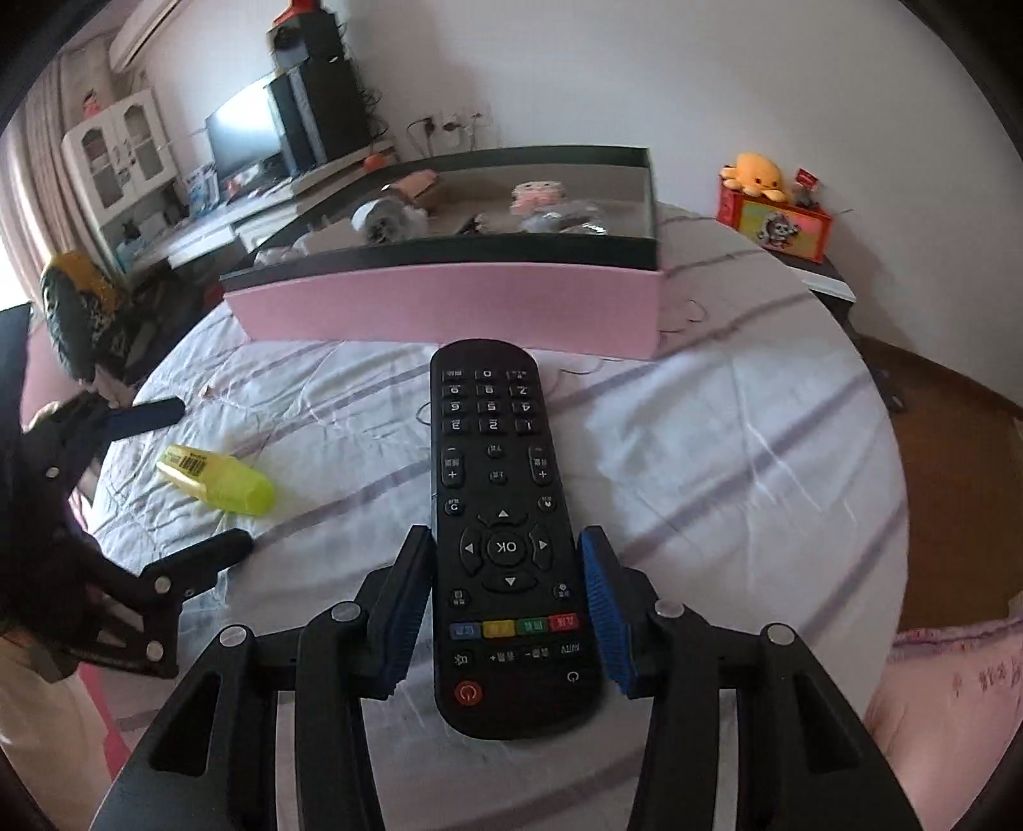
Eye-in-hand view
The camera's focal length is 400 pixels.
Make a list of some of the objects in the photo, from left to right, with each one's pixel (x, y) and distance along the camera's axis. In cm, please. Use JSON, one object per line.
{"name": "yellow highlighter", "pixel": [221, 481], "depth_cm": 14.4}
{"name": "white desk", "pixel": [250, 221], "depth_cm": 84.0}
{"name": "pink and black box", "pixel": [478, 276], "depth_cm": 16.0}
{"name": "white desk", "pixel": [751, 469], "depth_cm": 12.2}
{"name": "orange octopus plush toy", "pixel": [754, 174], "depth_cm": 69.4}
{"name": "red cartoon box", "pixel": [794, 230], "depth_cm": 74.1}

